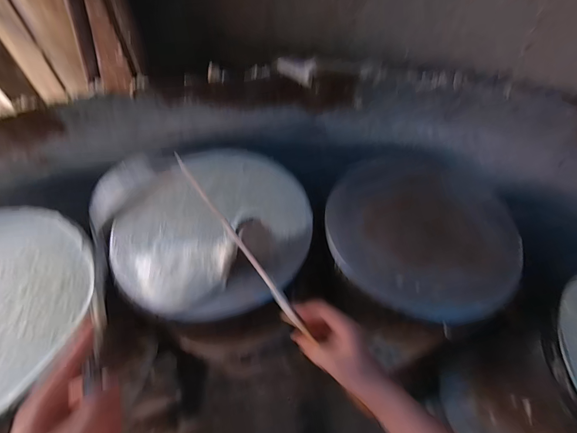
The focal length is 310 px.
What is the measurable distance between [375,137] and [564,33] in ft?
1.429

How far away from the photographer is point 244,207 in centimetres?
62.0

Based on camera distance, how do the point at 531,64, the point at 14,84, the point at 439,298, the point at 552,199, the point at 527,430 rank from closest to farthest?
the point at 439,298, the point at 527,430, the point at 531,64, the point at 552,199, the point at 14,84

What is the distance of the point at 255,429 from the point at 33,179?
1.066 meters

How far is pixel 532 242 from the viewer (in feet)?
2.947

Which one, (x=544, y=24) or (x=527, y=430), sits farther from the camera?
(x=544, y=24)

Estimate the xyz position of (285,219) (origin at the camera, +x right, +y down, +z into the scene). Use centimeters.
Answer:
(-0.6, 0.6, 61.3)

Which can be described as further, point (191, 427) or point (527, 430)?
point (191, 427)

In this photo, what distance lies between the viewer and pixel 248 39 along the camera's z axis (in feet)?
3.355

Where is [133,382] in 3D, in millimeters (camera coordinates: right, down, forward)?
(-365, 391, 740)

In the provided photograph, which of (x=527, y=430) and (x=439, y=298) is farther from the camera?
(x=527, y=430)

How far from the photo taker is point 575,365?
0.507 metres

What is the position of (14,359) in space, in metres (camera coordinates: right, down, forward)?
(-0.417, 0.217, 0.478)

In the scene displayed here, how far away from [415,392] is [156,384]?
750 millimetres

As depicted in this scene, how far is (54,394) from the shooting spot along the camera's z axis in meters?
0.238

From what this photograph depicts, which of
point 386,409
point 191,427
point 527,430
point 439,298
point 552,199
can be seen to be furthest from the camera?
point 191,427

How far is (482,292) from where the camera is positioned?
0.547 m

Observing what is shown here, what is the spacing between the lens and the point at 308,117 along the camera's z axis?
0.786 m

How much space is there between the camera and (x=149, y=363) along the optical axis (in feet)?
2.680

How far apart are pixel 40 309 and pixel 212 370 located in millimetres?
827

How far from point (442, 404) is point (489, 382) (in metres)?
0.269

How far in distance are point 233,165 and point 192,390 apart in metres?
0.930

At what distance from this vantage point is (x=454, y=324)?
0.540 meters
